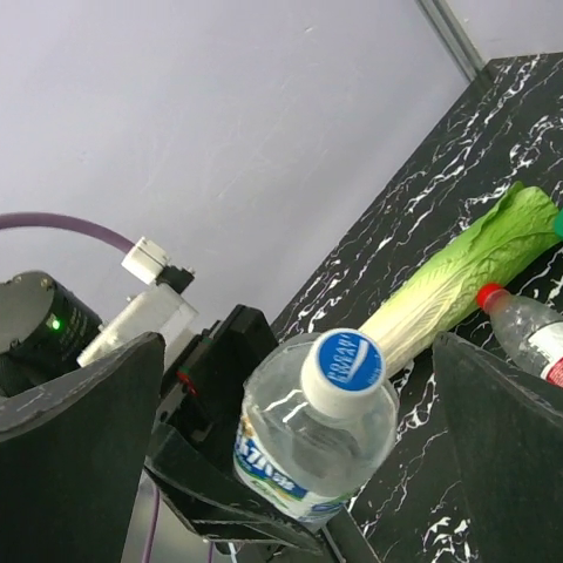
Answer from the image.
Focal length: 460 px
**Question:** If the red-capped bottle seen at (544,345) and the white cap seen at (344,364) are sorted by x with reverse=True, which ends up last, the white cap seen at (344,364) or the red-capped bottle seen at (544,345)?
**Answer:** The white cap

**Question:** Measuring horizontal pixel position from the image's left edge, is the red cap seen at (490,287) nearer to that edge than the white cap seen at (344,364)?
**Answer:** No

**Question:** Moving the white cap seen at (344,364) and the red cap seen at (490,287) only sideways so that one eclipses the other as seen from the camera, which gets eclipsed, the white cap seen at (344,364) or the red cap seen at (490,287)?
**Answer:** The red cap

